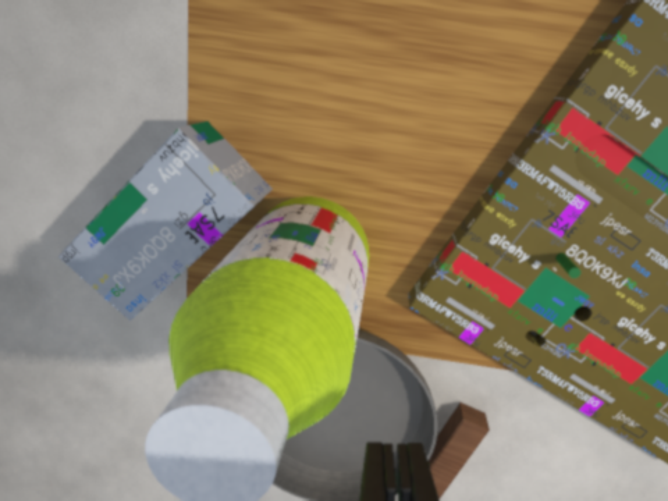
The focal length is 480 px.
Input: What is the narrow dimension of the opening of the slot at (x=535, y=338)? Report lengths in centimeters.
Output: 0.6
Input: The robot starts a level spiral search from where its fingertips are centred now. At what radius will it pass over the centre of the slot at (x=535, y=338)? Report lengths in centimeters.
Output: 7.0
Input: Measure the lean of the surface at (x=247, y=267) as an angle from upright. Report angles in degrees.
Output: 0
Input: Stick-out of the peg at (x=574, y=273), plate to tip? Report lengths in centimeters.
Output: 1.7
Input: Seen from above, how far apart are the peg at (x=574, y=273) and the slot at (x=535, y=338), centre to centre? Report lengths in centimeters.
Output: 4.1
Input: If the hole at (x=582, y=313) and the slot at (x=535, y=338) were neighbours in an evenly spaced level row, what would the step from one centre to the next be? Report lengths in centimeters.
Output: 2.4
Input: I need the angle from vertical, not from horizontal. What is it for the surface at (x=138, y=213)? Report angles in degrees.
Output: 90
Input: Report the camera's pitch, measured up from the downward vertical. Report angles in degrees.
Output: 22
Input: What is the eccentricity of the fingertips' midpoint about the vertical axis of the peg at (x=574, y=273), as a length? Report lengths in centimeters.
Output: 7.3
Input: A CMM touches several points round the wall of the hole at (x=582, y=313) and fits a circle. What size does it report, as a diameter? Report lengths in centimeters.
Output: 0.8
